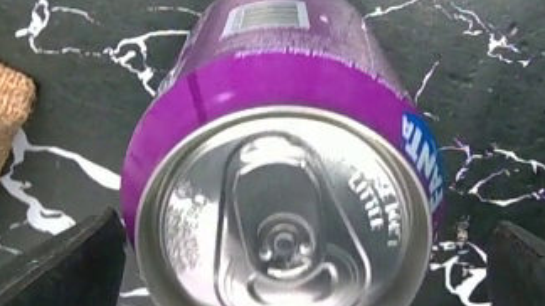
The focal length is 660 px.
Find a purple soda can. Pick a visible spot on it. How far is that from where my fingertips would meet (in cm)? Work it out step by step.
Where the fingertips would meet: at (300, 236), depth ~ 14.9 cm
Purple soda can: at (281, 165), depth ~ 11.8 cm
Ahead = object depth - fingertip depth = 11.8 - 14.9 = -3.1 cm
Right of the fingertips ~ -0.3 cm
Down from the fingertips ~ -1.7 cm
Straight-line distance = sqrt(ahead**2 + right**2 + down**2) = sqrt((-3.1)**2 + (-0.3)**2 + (-1.7)**2) = 3.5 cm
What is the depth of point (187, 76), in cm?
12.8
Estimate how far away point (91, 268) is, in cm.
13.0
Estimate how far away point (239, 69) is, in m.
0.123
